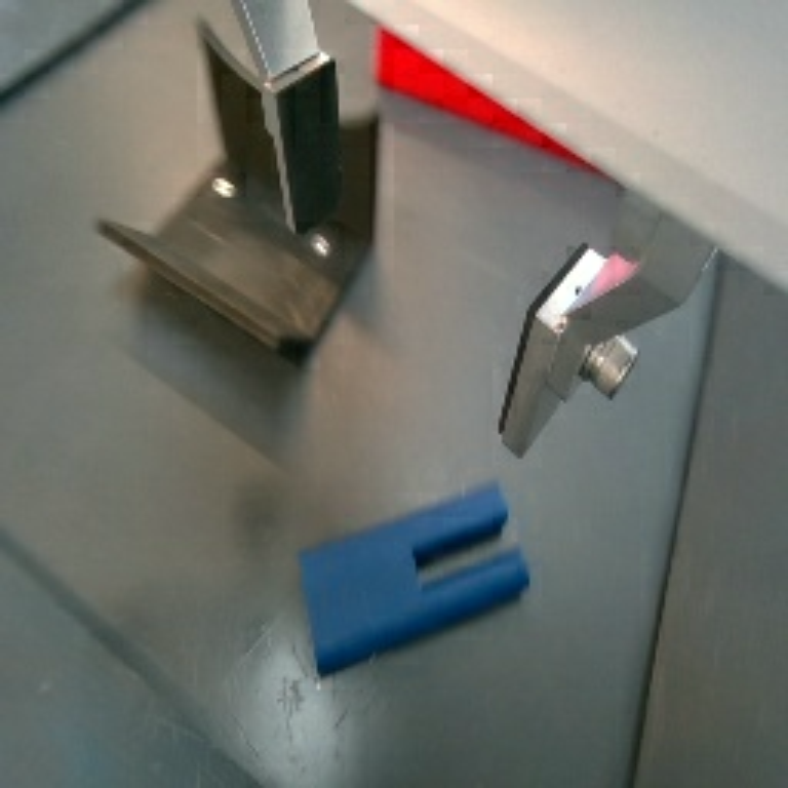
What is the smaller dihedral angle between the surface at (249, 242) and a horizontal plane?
0°
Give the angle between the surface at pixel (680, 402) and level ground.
0°
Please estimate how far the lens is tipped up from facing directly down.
33°
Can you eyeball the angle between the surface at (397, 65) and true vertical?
1°
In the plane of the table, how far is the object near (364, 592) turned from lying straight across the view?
17°
